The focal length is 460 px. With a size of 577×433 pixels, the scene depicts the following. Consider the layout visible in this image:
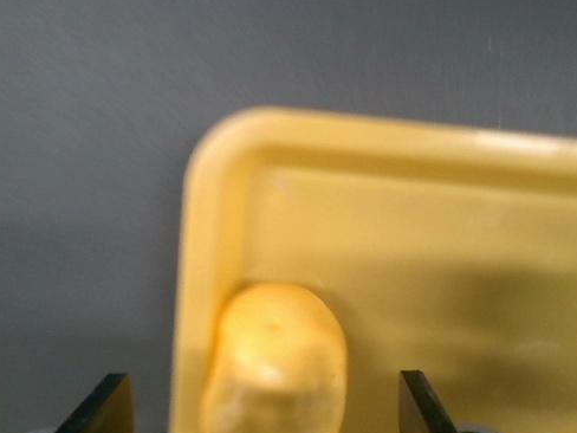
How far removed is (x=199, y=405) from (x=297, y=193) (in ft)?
0.354

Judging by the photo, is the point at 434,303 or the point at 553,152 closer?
the point at 553,152

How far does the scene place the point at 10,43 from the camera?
0.222m

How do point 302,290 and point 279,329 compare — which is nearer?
point 279,329

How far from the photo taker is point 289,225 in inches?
8.80

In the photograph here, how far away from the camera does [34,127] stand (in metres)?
0.225

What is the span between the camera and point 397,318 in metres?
0.228

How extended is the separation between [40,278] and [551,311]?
0.850ft

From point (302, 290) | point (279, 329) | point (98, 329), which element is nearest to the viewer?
point (279, 329)

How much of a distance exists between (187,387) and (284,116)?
12.8 cm

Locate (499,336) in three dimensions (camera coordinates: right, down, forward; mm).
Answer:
(107, 61, 228)

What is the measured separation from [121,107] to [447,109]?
0.522 feet

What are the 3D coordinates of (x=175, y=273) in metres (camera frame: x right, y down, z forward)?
(-0.057, 0.029, 0.231)

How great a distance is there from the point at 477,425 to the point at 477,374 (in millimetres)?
27

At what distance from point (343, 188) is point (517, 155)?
0.080m

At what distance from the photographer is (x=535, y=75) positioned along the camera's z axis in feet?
0.731

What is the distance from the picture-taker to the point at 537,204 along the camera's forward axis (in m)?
0.223

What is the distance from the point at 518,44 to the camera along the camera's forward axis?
0.222 m

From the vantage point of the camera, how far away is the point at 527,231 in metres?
0.224

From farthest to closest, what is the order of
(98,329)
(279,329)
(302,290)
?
1. (98,329)
2. (302,290)
3. (279,329)

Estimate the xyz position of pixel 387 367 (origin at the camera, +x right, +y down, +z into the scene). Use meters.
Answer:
(0.050, 0.077, 0.230)

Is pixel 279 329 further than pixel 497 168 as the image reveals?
No

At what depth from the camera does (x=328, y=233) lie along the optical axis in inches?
8.82
